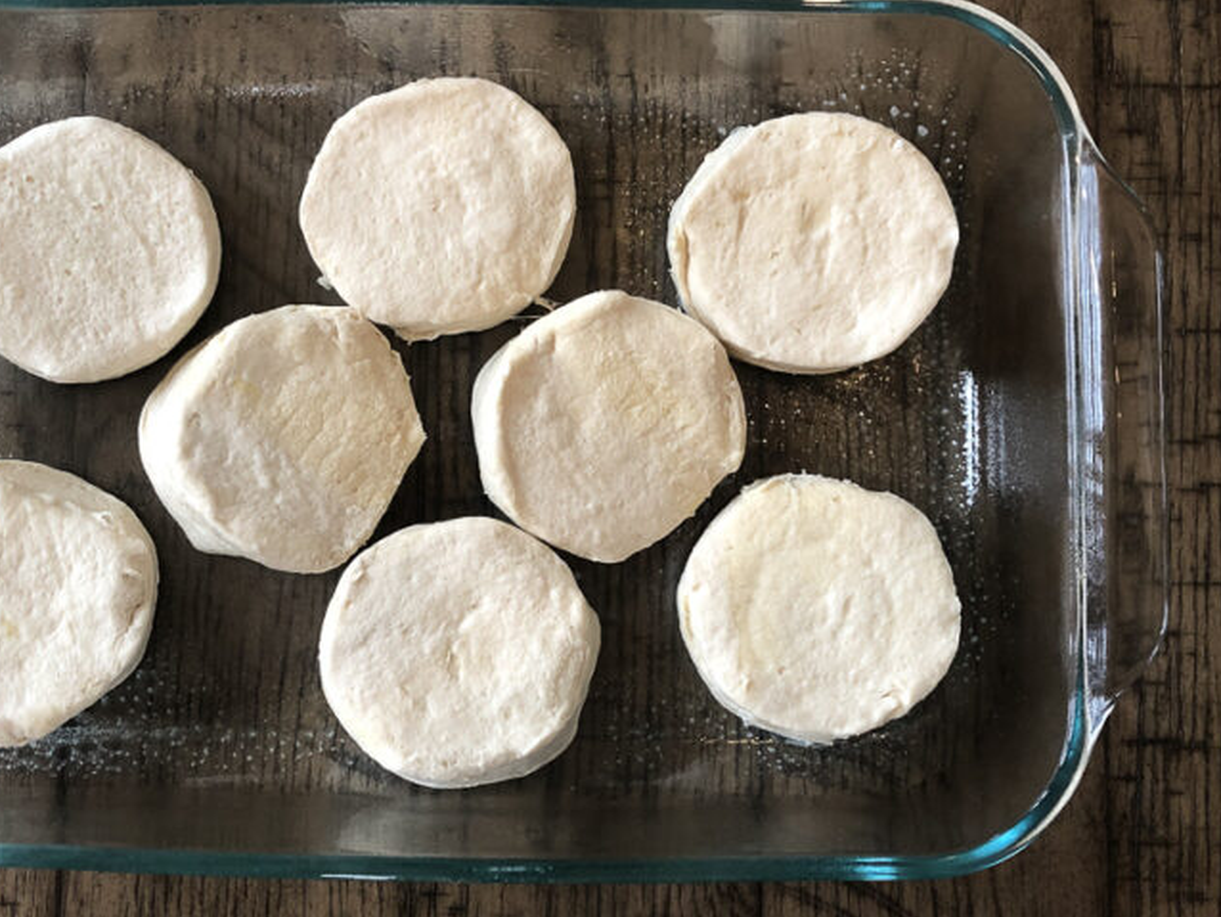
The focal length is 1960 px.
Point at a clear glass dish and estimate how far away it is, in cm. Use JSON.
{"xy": [247, 634], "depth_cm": 53.3}
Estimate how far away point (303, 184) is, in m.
0.536
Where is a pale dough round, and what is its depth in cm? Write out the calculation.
Position in the image: (812, 242)
Endpoints: (672, 261), (955, 223)
Span in the image = sqrt((955 - 672)^2 + (261 - 223)^2) = 286 px
Real span ≈ 7.6 cm
Distance = focal length * real span / span in the image = 1960 * 7.6 / 286 = 52.1 cm
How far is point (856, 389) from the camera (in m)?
0.536
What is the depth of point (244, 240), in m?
0.537
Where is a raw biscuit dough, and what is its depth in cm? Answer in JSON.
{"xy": [16, 602], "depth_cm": 52.0}
